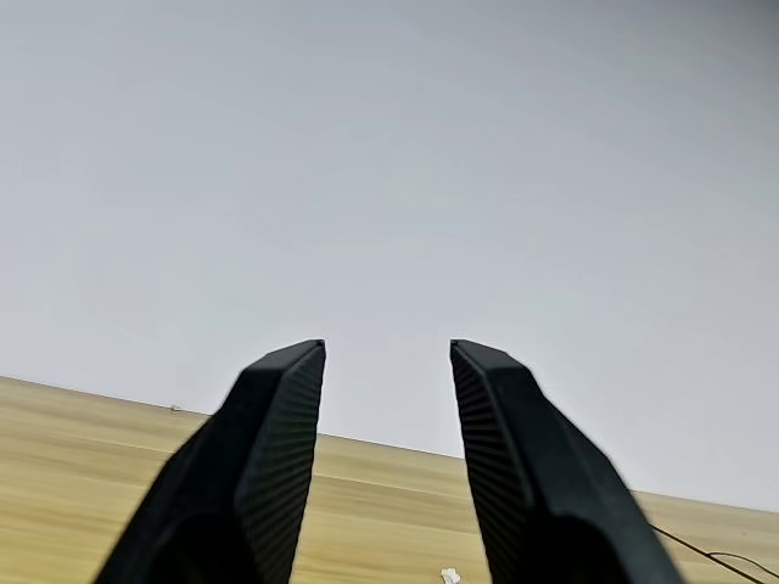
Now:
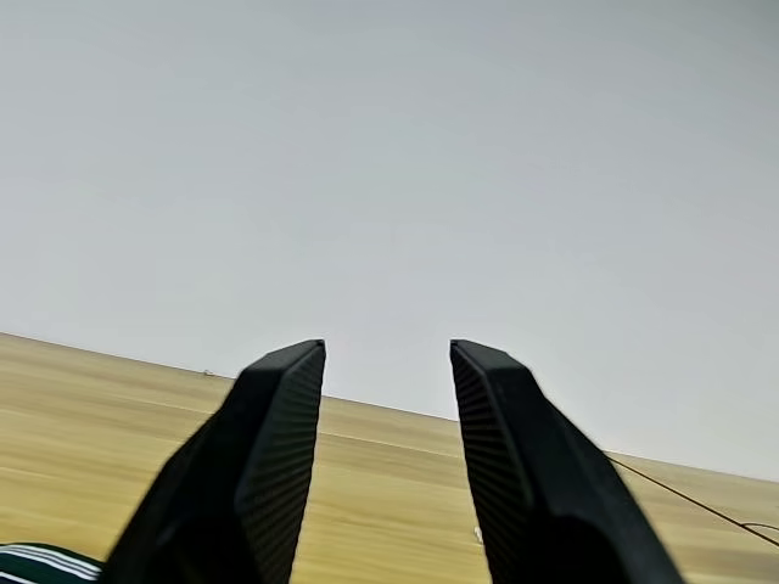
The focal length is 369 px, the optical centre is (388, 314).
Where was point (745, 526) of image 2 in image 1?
[711, 555]
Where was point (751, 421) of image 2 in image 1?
[715, 448]
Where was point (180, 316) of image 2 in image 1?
[150, 351]
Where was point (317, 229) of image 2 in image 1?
[292, 263]
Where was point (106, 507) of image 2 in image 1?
[65, 561]
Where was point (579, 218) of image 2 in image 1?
[544, 255]
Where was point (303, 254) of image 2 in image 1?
[278, 288]
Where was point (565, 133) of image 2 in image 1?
[528, 176]
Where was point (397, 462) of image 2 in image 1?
[369, 502]
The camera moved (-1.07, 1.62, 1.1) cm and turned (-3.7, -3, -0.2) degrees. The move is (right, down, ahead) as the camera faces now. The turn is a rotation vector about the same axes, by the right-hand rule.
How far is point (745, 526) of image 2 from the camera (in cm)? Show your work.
Match in image 1: (711, 555)
Lens distortion: too large to triangulate
Depth ~ 48.9 cm
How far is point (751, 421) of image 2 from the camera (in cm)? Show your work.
Match in image 1: (715, 448)
Lens distortion: small
Without the rotation = (715, 448) rotated by (3.7, 3, 0.2) degrees = (743, 429)
Parallax in x = 743 - 751 = -8 px, too small to triangulate
Depth ~ 72.7 cm
